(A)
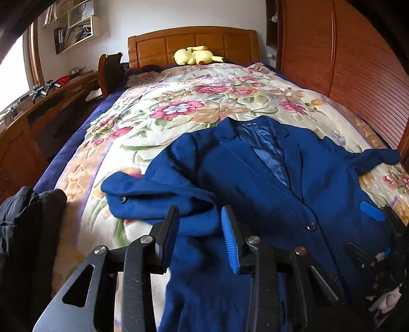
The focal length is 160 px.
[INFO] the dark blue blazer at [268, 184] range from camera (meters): 0.278
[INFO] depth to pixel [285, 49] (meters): 0.960
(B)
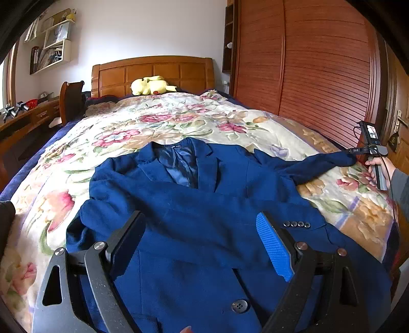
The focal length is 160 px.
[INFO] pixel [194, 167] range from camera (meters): 0.381
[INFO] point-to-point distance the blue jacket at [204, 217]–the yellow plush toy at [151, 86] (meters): 1.451
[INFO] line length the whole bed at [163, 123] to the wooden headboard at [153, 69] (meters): 1.105
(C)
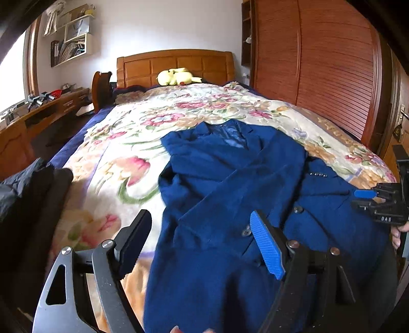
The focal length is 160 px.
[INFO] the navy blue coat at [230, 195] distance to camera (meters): 0.266
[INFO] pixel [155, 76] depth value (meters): 1.452
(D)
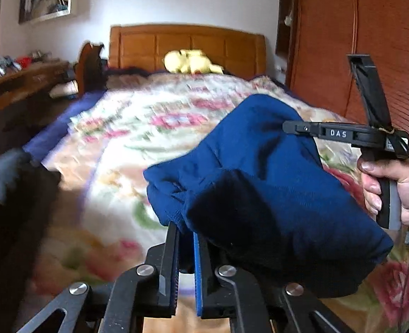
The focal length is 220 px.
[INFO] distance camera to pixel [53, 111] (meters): 1.018
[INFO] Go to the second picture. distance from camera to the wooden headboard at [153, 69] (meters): 1.360
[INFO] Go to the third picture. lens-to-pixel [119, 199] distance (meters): 0.283
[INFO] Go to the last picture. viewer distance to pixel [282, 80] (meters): 1.896
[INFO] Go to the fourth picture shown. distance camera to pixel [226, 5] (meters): 1.573
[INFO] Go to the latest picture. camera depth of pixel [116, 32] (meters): 1.462
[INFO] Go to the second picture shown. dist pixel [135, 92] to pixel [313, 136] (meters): 1.444
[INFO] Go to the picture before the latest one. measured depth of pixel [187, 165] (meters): 0.324
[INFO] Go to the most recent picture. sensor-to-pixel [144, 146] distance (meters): 0.547
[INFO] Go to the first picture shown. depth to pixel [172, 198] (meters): 0.222
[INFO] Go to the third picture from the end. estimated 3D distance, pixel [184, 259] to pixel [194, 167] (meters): 0.237
